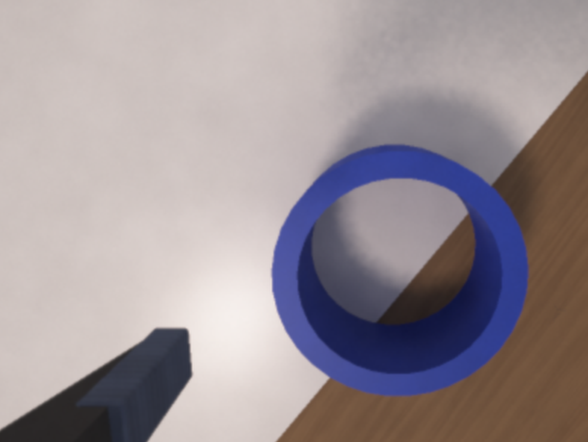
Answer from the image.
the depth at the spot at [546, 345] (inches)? 8.8 inches.
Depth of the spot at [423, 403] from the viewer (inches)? 9.4 inches.
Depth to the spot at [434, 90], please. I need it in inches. 8.2 inches.
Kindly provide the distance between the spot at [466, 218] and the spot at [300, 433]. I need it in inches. 5.4 inches.
